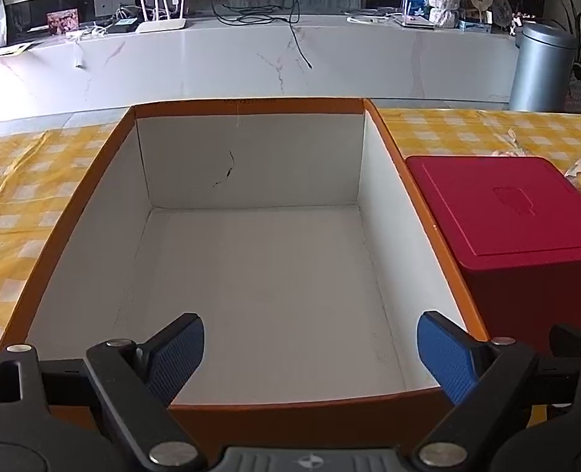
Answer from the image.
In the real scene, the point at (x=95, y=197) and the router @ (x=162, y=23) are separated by 162.7 cm, point to point.
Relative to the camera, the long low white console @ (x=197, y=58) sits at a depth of 163.6 cm.
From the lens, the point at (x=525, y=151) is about 55.4 cm away.
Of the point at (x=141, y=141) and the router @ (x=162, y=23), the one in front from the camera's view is the point at (x=141, y=141).
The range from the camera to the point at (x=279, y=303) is 34.3 cm.
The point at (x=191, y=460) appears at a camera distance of 6.0 cm.
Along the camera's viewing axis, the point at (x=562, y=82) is 154.1 cm out.
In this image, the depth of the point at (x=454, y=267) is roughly 20.6 cm.
